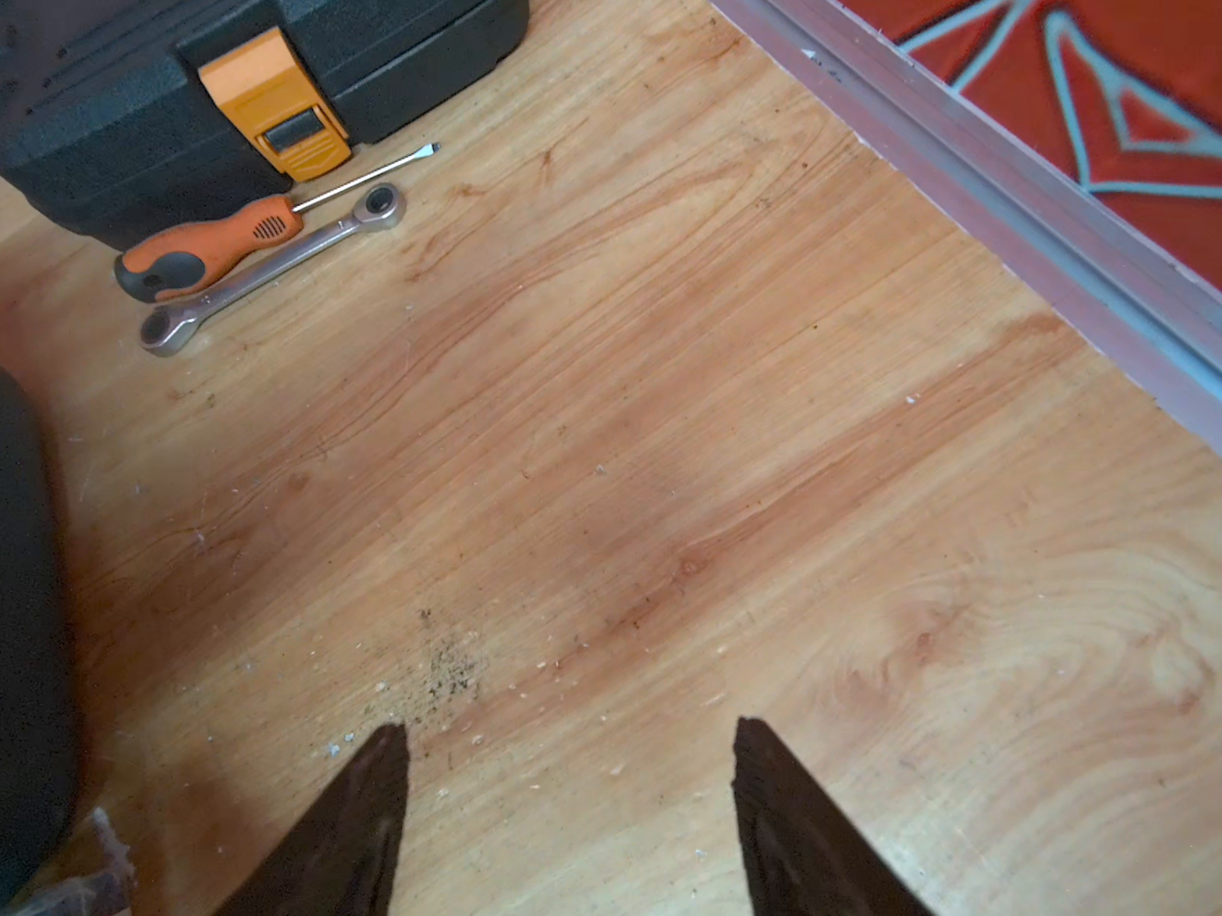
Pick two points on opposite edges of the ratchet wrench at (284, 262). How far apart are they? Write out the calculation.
Actual size ≈ 14.0 cm
Endpoints: (141, 345), (402, 194)
Apparent size = √((402 − 141)² + (345 − 194)²) = 302 px
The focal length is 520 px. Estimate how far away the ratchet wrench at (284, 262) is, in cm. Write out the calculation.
Depth = focal length × actual size / apparent size = 520 × 14.0 / 302 = 24.1 cm
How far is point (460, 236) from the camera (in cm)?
23.6
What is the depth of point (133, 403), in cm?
24.8
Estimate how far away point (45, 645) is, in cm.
19.8
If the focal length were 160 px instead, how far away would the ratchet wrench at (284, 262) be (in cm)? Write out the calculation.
Depth = focal length × actual size / apparent size = 160 × 14.0 / 302 = 7.4 cm
